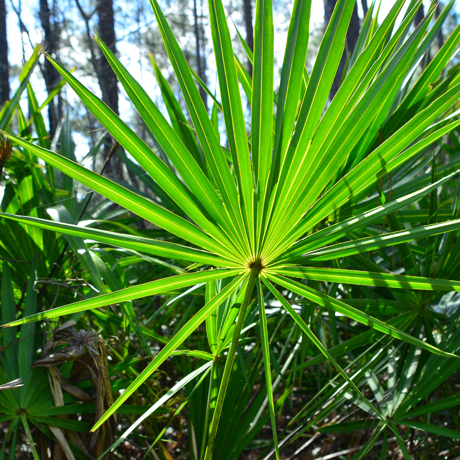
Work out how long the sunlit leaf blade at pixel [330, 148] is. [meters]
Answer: 0.450 m
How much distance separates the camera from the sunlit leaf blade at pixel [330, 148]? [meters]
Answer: 0.800 m
